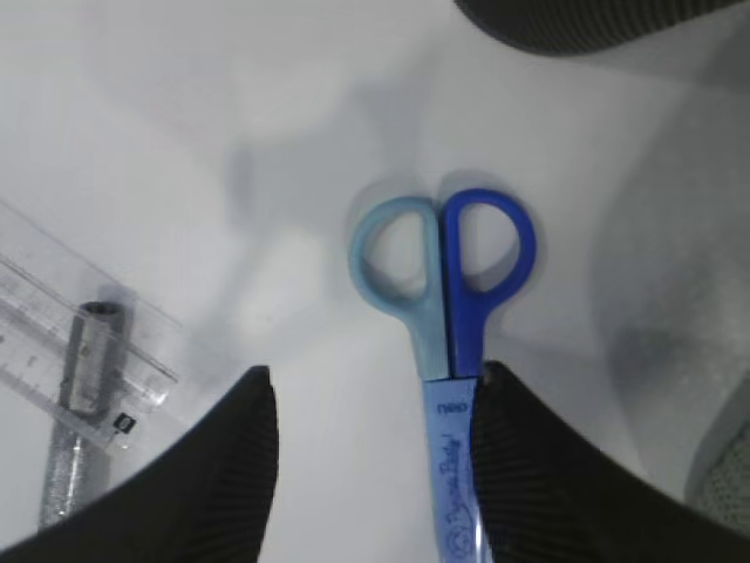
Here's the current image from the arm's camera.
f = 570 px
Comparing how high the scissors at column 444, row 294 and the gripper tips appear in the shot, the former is higher.
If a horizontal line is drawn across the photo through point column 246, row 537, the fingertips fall above it.
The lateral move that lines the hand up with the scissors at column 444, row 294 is 2.2 cm right.
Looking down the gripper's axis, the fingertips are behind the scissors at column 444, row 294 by 4.7 cm.
